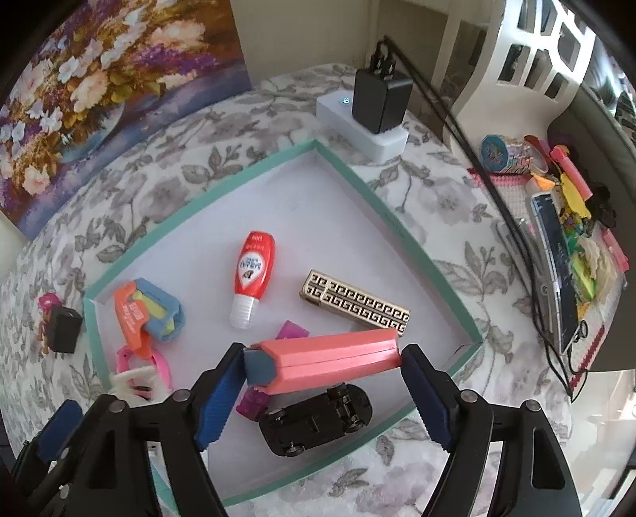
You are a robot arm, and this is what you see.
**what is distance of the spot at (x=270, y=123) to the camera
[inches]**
It's 10.3 in away.

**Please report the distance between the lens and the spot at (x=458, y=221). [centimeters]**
Somewhere near 21.7 cm.

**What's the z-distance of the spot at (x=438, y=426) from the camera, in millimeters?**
Close to 66 mm.

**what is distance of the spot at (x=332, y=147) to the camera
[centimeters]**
Approximately 24.6 cm.

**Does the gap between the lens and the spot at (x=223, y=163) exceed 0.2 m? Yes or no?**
Yes.

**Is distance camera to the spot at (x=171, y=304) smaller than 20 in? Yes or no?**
Yes.

